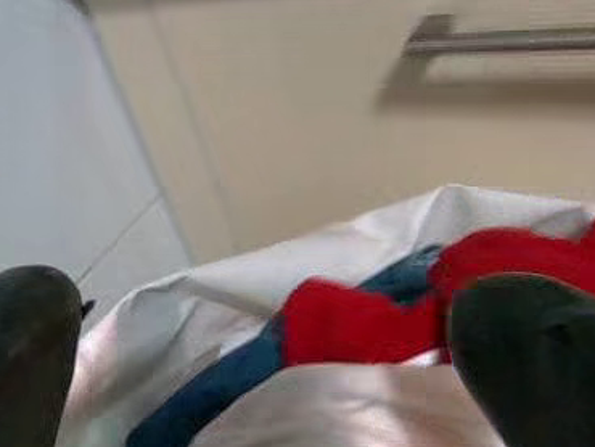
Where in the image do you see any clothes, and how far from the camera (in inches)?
<476, 298>, 3.9 inches
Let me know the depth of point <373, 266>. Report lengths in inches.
About 12.5 inches from the camera.
